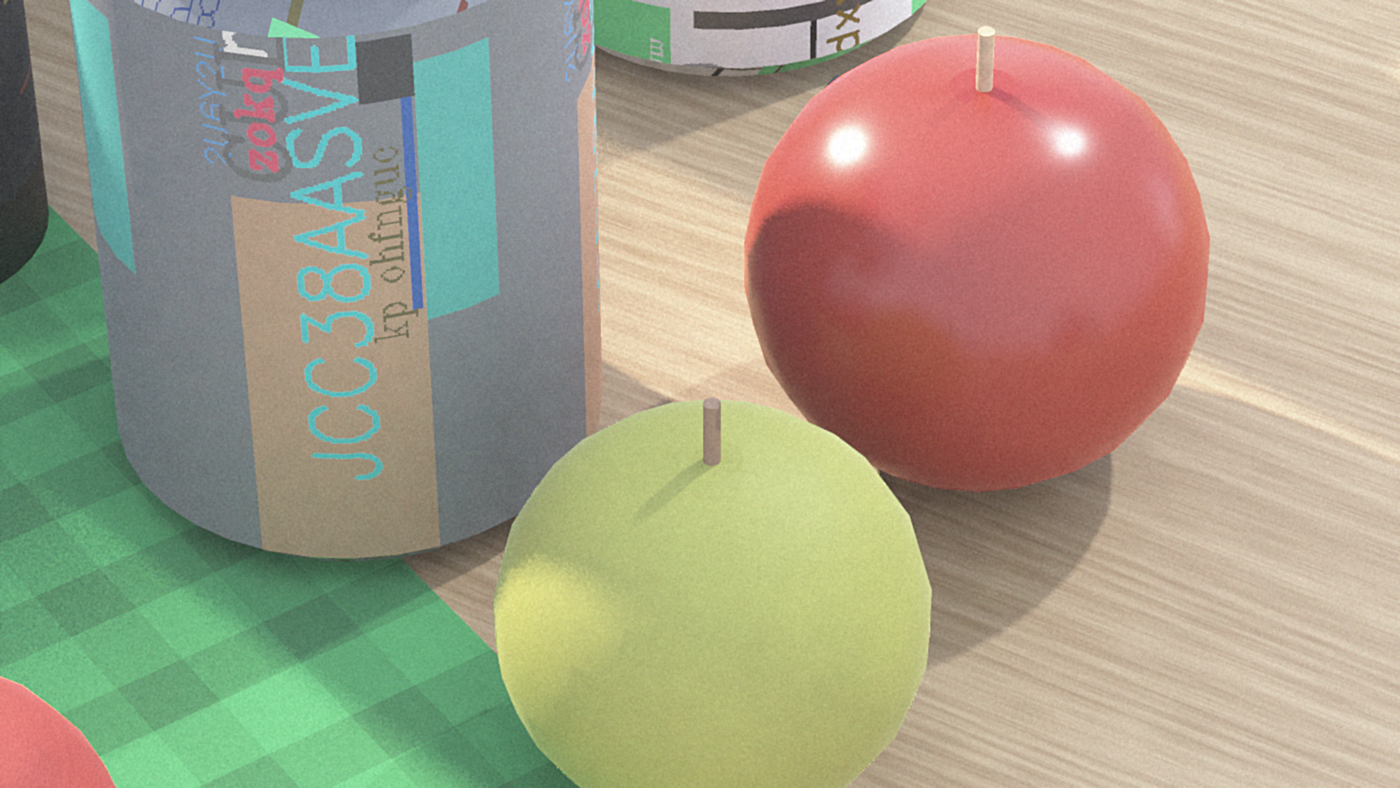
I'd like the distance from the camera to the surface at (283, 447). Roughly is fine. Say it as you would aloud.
sixty-five centimetres

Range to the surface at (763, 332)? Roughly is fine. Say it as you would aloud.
sixty-seven centimetres

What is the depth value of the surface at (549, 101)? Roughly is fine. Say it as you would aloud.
sixty-three centimetres

